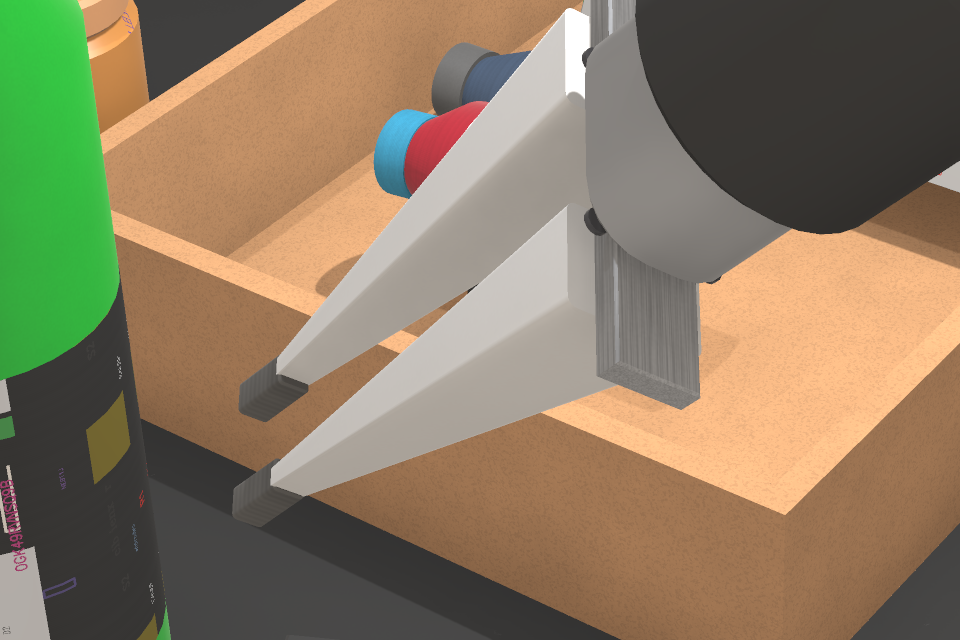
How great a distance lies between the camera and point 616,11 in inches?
20.55

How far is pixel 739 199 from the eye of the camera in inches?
18.53

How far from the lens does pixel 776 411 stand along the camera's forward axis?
3.175 ft

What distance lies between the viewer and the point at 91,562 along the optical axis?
2.597 ft

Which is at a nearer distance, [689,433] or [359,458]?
[359,458]

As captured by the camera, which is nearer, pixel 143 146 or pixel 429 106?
pixel 143 146

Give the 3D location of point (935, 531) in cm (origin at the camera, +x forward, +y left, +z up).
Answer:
(90.8, -14.2, -6.6)

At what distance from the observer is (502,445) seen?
87.3 cm

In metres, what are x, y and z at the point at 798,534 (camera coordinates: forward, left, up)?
(0.823, -0.090, -0.060)

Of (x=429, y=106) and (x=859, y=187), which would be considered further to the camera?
(x=429, y=106)

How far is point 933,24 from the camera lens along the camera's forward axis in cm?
43.5

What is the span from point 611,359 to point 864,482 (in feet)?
1.24

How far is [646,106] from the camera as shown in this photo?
0.49 meters

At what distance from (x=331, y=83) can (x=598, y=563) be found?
27.2cm

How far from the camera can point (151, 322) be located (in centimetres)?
95.3

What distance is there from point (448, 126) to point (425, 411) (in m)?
0.44

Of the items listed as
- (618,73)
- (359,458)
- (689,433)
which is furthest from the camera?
(689,433)

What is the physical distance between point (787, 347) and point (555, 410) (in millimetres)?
165

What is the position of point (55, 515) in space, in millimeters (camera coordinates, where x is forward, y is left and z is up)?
(775, 113, -52)

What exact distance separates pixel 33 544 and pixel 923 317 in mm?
362

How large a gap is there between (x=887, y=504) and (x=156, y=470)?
9.68 inches

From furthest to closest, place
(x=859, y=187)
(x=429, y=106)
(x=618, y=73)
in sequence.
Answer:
(x=429, y=106) → (x=618, y=73) → (x=859, y=187)

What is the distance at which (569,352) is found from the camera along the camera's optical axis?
507mm
